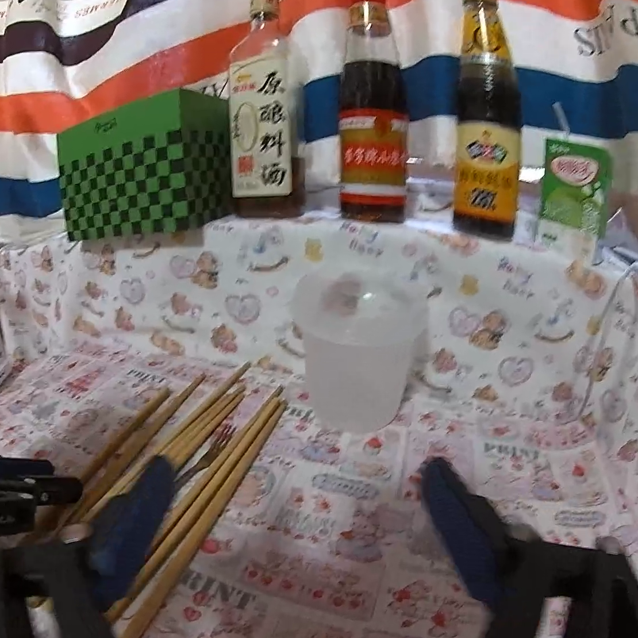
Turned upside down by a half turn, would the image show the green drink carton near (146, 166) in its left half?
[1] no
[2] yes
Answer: [1] no
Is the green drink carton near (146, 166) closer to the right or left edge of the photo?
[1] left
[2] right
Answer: [1] left
